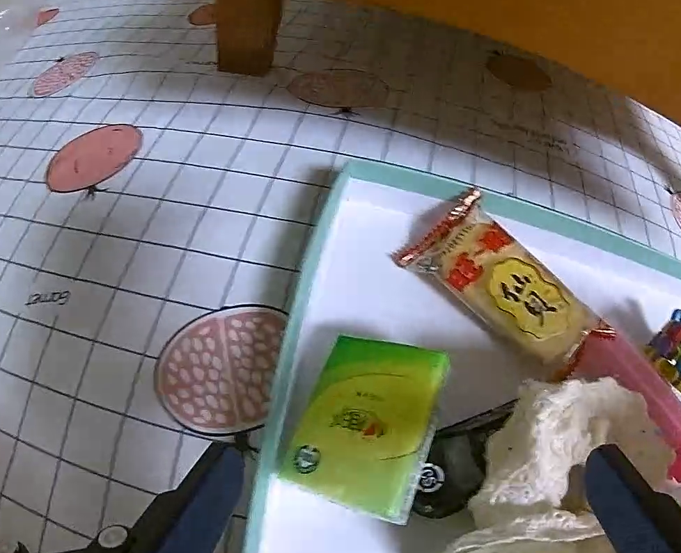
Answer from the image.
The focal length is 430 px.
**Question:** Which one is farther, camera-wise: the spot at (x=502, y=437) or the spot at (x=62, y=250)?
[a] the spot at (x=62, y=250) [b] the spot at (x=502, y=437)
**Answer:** a

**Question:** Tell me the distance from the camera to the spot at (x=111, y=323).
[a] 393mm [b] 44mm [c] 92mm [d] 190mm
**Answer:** d

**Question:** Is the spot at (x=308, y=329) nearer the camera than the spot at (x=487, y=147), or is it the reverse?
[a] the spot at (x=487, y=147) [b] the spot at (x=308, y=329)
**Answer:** b

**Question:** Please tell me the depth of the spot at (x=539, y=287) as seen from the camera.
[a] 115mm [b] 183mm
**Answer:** b

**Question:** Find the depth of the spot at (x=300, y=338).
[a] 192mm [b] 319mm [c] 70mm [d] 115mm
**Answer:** a

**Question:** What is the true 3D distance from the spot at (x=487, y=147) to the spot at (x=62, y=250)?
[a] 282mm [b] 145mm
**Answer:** a

